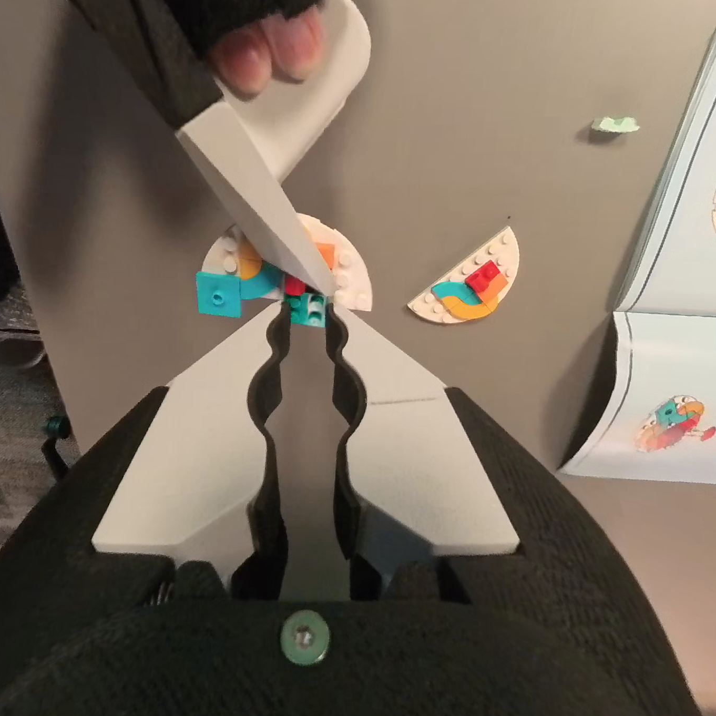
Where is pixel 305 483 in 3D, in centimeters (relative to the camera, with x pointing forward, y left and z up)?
(30.8, 4.2, -9.1)

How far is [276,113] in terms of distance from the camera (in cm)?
11.2

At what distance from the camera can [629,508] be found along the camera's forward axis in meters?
0.320

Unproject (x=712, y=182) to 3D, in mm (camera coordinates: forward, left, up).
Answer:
(217, -162, 82)

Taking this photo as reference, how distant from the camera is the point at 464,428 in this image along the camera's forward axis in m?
0.089

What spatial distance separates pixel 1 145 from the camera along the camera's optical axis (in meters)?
0.197

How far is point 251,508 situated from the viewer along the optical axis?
2.71 inches

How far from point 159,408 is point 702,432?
0.290 metres

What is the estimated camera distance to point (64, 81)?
0.186 metres

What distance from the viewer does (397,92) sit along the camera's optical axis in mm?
197

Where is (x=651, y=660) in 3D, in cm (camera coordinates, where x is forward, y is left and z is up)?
(5.7, -3.5, -3.7)

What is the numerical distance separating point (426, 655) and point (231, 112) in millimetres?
113

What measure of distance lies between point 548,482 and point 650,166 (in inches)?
8.09

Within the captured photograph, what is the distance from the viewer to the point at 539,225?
228 millimetres

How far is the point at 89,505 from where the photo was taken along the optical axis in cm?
6.6
